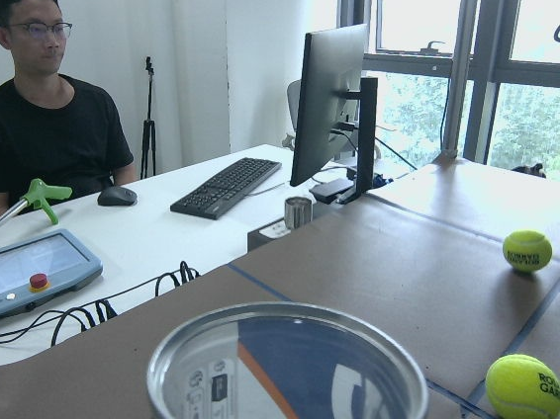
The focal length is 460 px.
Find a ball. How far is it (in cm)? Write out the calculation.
Location: (525, 246)
Endpoints: (527, 230), (527, 272)
Span in the image = 272 - 230 = 42 px
Actual span ≈ 6.4 cm
Distance from the camera = focal length · actual span / span in the image = 460 · 6.4 / 42 = 70.1 cm
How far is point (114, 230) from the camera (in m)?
1.085
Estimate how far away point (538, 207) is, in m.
0.951
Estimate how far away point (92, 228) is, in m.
1.092
